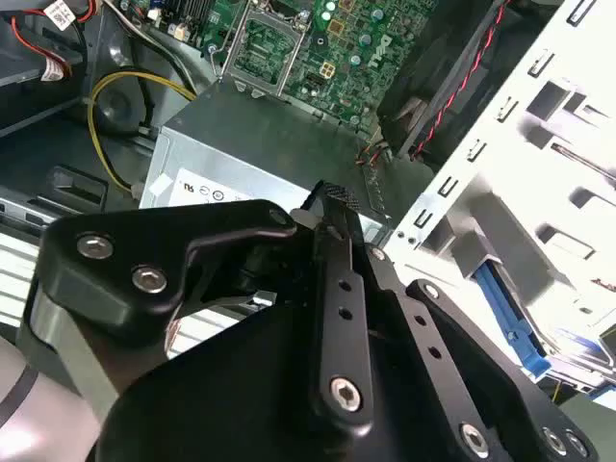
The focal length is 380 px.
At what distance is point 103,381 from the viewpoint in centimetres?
6.2

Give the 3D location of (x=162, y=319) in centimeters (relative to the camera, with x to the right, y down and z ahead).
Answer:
(-2.6, 1.6, 6.8)

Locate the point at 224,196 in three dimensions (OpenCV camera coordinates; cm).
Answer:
(-4.7, -1.9, 22.2)

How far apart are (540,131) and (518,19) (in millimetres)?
203

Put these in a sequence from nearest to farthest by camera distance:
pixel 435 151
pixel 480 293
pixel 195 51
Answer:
1. pixel 435 151
2. pixel 195 51
3. pixel 480 293

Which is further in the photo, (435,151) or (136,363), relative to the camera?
(435,151)

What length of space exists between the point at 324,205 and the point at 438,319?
6.0 centimetres

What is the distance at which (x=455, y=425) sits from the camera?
0.216 ft

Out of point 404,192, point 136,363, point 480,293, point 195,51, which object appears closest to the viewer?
point 136,363

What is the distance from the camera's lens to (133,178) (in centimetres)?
31.6

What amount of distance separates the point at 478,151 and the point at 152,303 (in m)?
0.168

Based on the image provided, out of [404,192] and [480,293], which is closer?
[404,192]

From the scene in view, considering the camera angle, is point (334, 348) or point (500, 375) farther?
point (500, 375)

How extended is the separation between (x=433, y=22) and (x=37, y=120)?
0.297 m

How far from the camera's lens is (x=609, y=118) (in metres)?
0.334

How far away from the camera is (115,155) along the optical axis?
0.333 meters

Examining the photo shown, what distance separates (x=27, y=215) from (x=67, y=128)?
0.132 metres

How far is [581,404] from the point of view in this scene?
1.737 m

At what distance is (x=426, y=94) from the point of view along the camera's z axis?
211 mm

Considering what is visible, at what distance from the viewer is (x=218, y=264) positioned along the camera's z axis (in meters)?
0.100

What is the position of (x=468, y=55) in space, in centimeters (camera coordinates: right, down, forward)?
(7.4, -8.0, 17.3)

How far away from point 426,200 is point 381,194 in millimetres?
59

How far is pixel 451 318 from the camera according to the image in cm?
10.5
